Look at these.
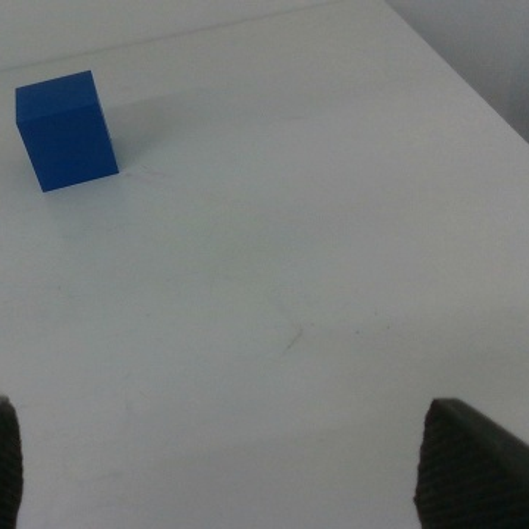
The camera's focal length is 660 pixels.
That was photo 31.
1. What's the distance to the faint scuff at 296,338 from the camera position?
29.6 centimetres
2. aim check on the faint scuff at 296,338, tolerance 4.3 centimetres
No
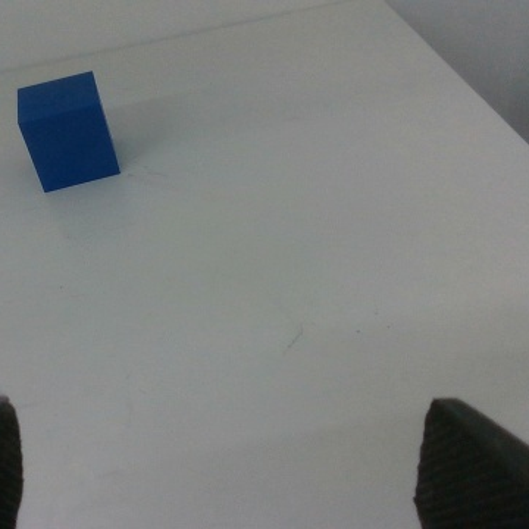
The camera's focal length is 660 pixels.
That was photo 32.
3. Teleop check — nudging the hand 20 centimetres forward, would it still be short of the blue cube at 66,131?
Yes
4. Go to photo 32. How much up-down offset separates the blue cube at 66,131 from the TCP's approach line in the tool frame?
0.9 centimetres up
